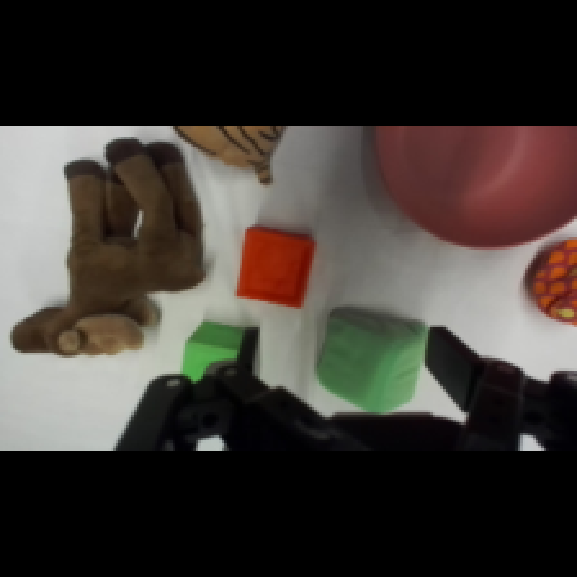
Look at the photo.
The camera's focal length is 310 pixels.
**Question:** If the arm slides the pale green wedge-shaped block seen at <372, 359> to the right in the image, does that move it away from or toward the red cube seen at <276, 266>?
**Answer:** Away from

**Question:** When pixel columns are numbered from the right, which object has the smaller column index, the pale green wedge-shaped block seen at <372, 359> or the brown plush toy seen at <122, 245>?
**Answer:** The pale green wedge-shaped block

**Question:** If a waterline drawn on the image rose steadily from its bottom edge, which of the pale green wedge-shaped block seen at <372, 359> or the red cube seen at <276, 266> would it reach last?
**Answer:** The red cube

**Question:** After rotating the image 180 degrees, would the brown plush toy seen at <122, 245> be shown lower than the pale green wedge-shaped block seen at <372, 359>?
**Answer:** Yes

